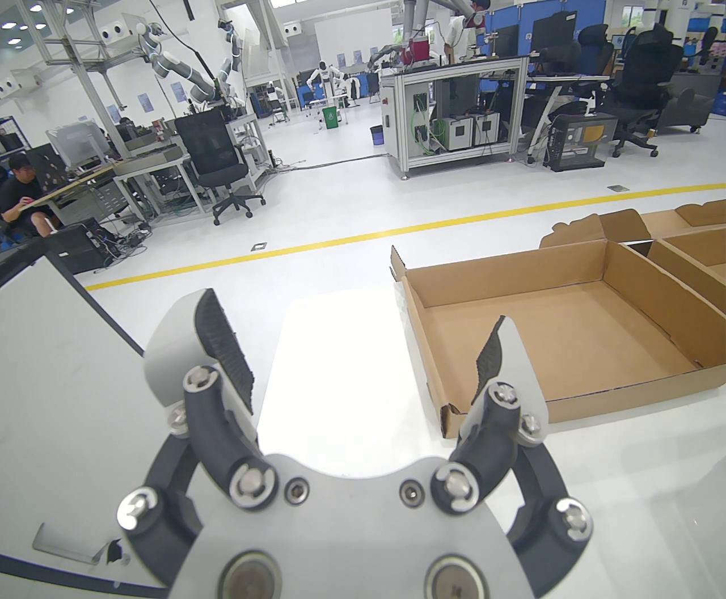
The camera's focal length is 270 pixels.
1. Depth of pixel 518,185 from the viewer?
7.9 feet
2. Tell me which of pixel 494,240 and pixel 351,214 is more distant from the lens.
pixel 351,214
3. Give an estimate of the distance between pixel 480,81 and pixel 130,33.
14.4 feet
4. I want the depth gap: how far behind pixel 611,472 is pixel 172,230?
9.3 feet
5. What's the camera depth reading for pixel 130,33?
9.9 feet
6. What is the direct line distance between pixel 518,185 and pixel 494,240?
3.3 feet
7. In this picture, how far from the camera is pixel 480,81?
10.0 feet
